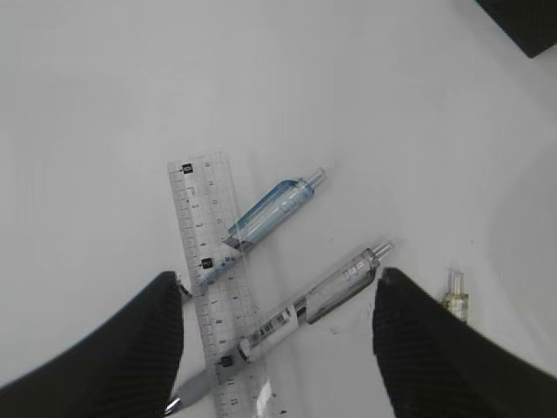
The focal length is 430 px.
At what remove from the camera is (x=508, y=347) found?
0.225m

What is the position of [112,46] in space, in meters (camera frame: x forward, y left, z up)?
(0.238, 0.093, 0.081)

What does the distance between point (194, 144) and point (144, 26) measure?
71mm

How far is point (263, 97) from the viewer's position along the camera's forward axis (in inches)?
9.23

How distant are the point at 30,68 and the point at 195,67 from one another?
9.2 centimetres

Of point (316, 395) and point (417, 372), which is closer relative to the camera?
point (417, 372)

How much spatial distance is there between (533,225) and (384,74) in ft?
0.370

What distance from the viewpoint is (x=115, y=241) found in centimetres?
23.3

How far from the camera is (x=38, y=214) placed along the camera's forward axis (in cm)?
23.5

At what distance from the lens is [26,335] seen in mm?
232

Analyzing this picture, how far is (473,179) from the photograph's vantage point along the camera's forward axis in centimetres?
22.9

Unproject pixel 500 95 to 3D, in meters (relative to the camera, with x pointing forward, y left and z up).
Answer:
(0.231, -0.118, 0.052)

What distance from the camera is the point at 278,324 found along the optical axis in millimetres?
221

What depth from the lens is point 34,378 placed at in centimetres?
7.1

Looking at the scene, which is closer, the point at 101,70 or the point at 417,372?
the point at 417,372

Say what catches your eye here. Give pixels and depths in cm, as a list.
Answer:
- ruler [213,288]: 22.5 cm
- tabletop [105,104]: 23.7 cm

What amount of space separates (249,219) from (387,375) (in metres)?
0.128
